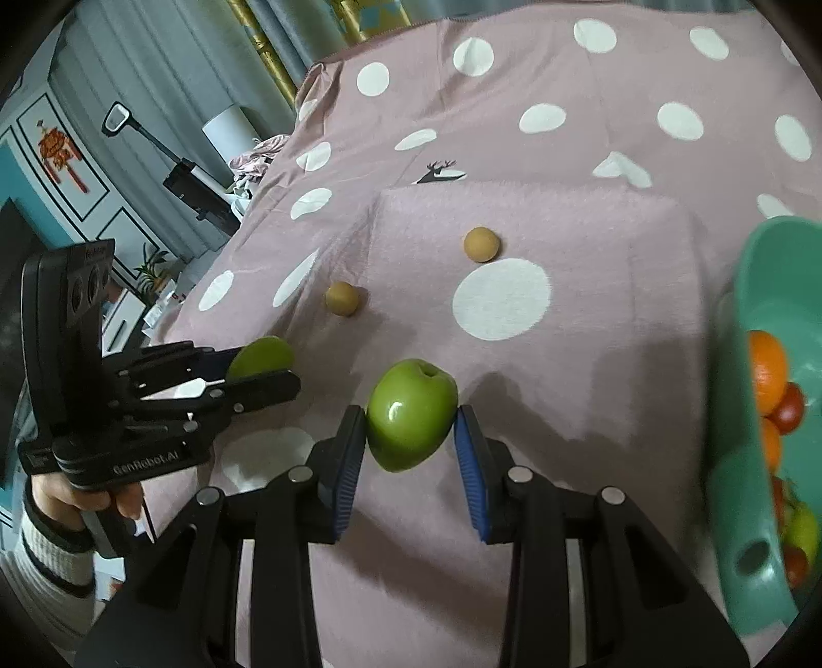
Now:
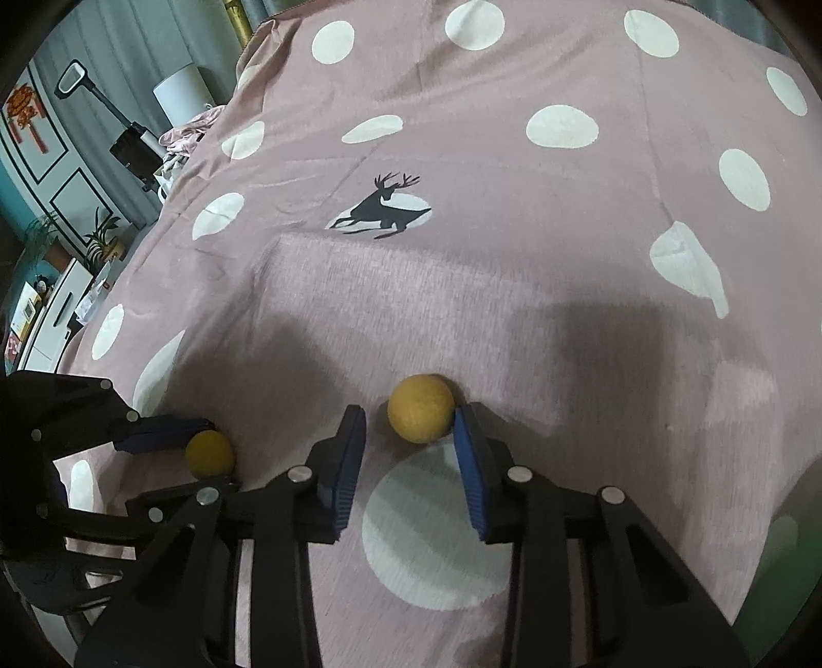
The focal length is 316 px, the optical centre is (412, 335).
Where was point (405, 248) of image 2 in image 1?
[457, 182]
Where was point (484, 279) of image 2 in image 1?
[498, 185]
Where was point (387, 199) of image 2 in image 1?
[438, 174]
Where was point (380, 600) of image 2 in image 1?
[468, 345]
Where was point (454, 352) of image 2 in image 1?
[490, 219]
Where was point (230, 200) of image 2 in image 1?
[318, 193]
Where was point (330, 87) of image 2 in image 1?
[377, 113]
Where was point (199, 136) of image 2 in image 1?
[266, 159]
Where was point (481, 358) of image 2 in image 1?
[503, 218]
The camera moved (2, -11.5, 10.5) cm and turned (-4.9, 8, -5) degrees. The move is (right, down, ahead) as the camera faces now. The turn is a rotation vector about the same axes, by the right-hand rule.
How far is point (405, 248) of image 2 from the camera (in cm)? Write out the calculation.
Match in image 1: (457, 182)
Lens distortion: too large to triangulate
Estimated depth ≈ 14.2 cm
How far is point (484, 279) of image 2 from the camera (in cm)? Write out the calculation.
Match in image 1: (498, 185)
Lens distortion: too large to triangulate
Estimated depth ≈ 12.4 cm
